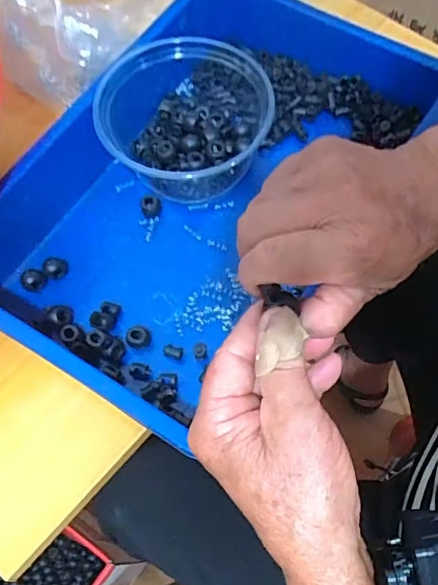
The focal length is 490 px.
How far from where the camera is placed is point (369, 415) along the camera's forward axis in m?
0.85

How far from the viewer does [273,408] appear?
0.20 metres

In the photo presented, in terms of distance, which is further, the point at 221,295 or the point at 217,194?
the point at 217,194

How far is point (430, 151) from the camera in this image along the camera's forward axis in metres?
0.26

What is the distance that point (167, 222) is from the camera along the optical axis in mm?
438

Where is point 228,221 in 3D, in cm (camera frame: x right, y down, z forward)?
(1.0, -5.5, 44.2)

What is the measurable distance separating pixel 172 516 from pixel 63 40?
373 mm

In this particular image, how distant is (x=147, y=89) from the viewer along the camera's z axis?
1.617 feet

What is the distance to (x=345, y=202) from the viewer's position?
22.1 centimetres

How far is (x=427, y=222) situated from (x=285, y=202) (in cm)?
7.1

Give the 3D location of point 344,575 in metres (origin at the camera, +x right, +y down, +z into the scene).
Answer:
(0.054, 0.120, 0.186)

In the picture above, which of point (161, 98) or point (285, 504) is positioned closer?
point (285, 504)

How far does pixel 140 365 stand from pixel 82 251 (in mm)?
123

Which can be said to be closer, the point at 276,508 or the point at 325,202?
the point at 276,508

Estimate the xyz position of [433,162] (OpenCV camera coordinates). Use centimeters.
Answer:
(10.8, -6.2, 25.6)

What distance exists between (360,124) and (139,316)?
10.20 inches

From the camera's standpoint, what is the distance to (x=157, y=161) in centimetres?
45.2

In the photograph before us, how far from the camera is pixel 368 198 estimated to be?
223 millimetres

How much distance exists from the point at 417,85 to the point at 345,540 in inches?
14.98

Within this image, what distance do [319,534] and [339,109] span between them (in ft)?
1.30

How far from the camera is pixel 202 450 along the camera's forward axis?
0.699 ft

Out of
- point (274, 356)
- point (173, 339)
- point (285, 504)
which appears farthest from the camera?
point (173, 339)

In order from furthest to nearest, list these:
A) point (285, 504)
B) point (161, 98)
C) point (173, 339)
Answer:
point (161, 98) → point (173, 339) → point (285, 504)
